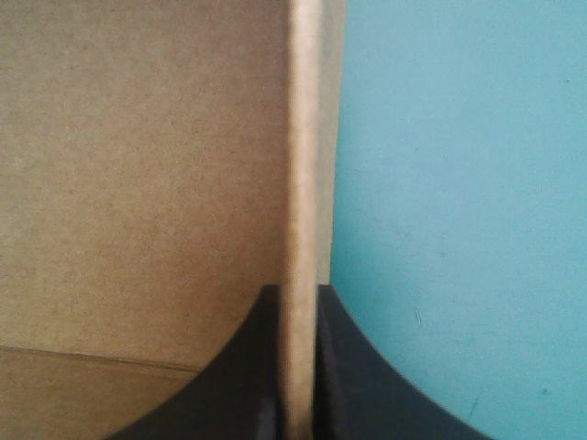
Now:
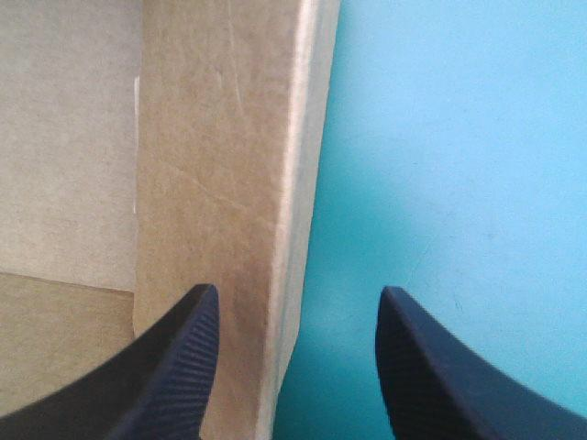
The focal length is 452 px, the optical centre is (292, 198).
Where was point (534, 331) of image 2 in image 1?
[478, 338]
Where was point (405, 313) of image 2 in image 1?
on the gripper
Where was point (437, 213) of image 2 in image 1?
[391, 234]
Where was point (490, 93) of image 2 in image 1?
[430, 136]
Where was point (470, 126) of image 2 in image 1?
[416, 162]
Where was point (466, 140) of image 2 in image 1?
[413, 173]
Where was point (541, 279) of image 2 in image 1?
[481, 291]
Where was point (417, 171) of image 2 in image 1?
[374, 199]
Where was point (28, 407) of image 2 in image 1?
on the gripper
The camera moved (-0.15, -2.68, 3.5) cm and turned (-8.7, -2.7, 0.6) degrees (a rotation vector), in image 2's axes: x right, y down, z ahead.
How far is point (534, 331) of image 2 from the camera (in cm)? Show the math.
Match in image 1: (478, 338)
Lens distortion: small
Corrected for the turn = (478, 338) rotated by (8.7, 2.7, -0.6) degrees = (498, 266)
Shift in y = 266 - 331 = -65 px
Pixels from centre = 266 - 198 = 68 px
Depth = (focal length * move down - pixels from centre * move ahead) / shift = (452 * (-2.68) - 68 * 3.5) / (-65) = (-1211.36 - 238) / (-65) = -1449.36 / (-65) = 22.3 cm
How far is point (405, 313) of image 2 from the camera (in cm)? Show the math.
Match in image 1: it moves with the camera, so can't triangulate
Estimated depth ~ 10.2 cm
